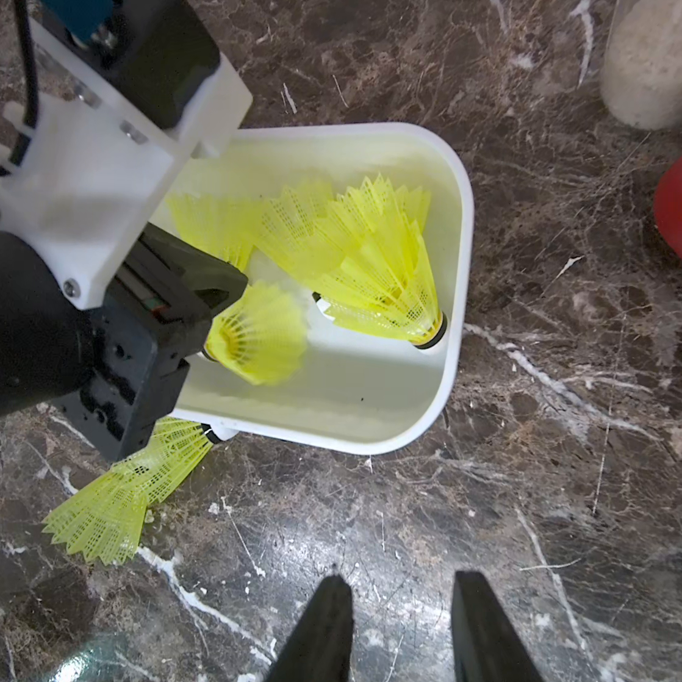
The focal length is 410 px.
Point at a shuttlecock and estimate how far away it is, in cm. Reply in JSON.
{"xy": [255, 343], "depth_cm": 28.1}
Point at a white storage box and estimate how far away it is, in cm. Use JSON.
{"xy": [365, 394], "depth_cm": 27.9}
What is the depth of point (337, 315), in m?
0.219
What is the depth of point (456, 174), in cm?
20.3
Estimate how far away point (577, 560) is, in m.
0.239
